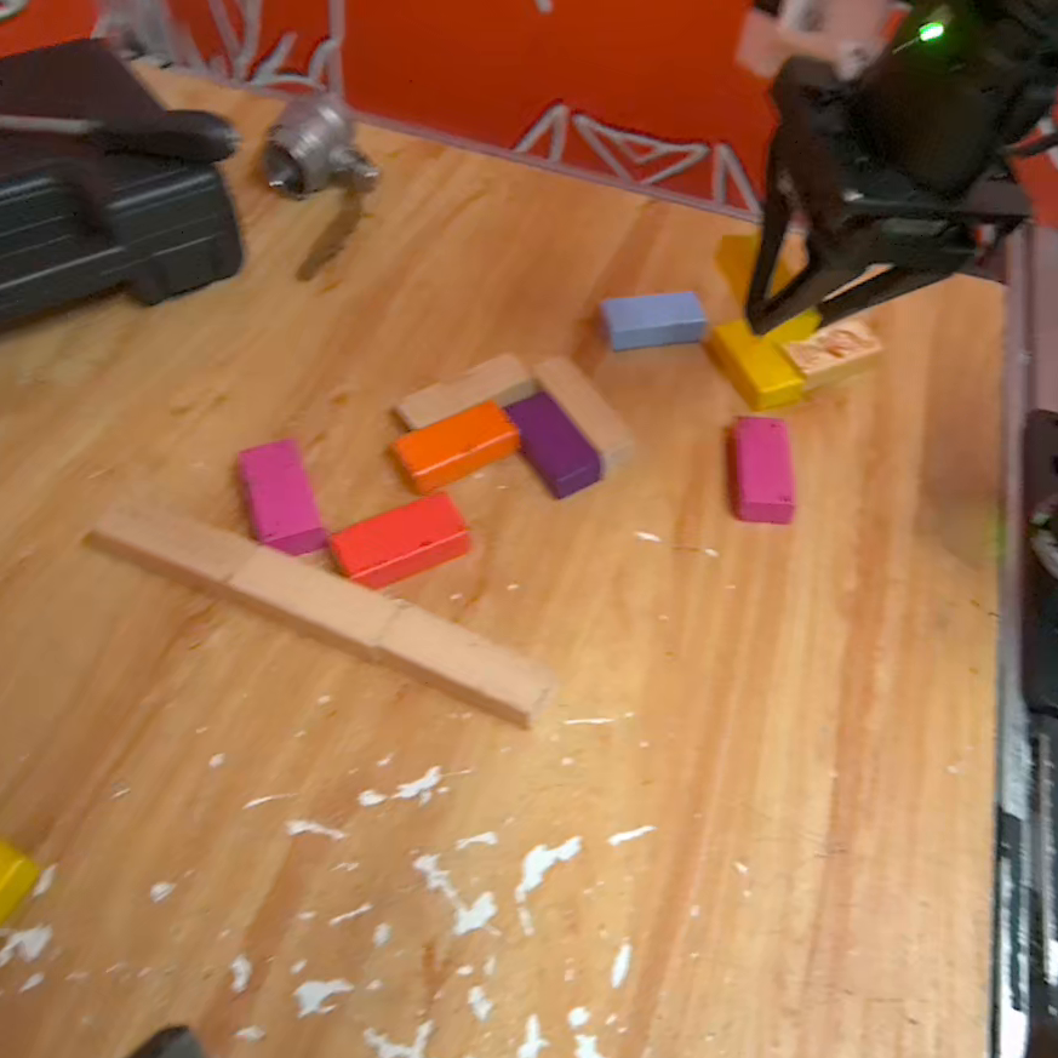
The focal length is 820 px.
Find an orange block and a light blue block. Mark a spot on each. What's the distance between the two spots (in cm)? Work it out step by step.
Orange block: pixel (463, 442), depth ≈ 43.0 cm
Light blue block: pixel (656, 316), depth ≈ 50.1 cm
Gap in the image plane ≈ 13.5 cm
Depth gap = 50.1 - 43.0 = 7.1 cm
Straight-line distance = √(gap in the image plane² + depth gap²) = √(13.5² + 7.1²) = 15.3 cm
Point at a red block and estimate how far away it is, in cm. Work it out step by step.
Location: (406, 539)
Edges: (339, 567), (462, 519)
Apparent size = √((462 - 339)² + (567 - 519)²) = 132 px
Physical size ≈ 6.2 cm
Distance from the camera = focal length × physical size / apparent size = 820 × 6.2 / 132 = 38.5 cm
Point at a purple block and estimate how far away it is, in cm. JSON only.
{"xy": [285, 519], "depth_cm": 39.3}
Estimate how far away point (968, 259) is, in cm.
35.4
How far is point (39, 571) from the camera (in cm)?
38.2
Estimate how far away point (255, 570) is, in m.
0.376
